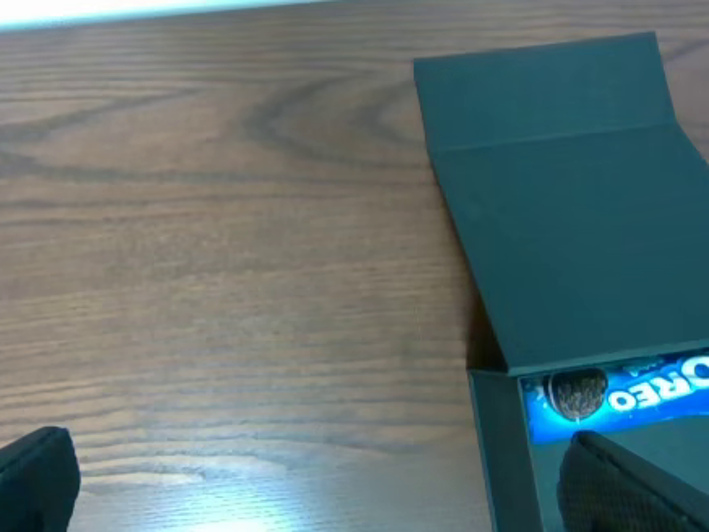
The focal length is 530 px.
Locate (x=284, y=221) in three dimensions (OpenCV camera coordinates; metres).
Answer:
(-0.053, -0.033, 0.392)

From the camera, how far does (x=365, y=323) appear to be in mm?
388

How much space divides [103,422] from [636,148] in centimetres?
44.5

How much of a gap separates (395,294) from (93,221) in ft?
0.756

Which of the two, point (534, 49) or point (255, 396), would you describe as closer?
point (255, 396)

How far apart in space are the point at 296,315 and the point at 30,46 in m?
0.296

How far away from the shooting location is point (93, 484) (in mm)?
352

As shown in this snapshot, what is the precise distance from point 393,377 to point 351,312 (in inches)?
2.20

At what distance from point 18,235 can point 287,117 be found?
0.721 ft

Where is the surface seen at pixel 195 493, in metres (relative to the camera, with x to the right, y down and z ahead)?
(-0.112, 0.160, 0.359)

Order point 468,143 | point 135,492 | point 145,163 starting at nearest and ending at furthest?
point 135,492 → point 145,163 → point 468,143

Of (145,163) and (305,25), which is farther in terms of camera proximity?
(305,25)

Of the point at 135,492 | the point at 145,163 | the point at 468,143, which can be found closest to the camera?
the point at 135,492

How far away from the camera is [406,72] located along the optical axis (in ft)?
1.376

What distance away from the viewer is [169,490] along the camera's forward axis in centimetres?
35.7

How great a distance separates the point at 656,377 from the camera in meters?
0.358

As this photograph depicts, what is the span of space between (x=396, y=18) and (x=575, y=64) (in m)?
0.147

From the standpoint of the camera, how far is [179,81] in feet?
1.310

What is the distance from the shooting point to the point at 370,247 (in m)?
0.396

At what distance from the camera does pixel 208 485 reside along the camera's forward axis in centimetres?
36.1

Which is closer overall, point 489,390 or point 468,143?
point 489,390

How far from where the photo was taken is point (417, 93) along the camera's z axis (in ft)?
1.368

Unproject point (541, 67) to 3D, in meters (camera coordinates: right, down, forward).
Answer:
(0.147, -0.158, 0.430)
